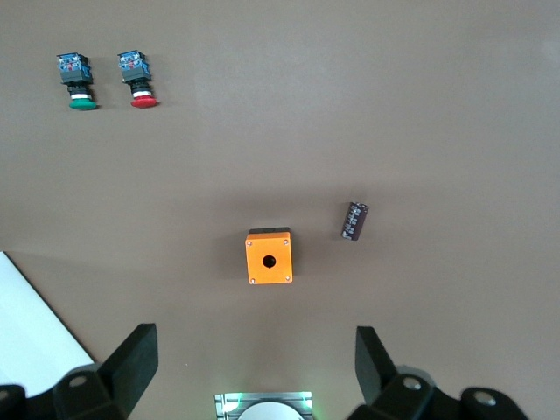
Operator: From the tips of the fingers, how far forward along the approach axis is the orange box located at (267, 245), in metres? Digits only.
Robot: 0.380
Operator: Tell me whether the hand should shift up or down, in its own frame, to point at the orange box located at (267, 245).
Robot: down
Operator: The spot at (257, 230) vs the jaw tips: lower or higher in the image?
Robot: higher
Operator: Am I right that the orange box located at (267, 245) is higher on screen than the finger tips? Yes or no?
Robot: yes
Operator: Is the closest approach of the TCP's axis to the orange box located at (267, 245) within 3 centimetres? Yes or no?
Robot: no
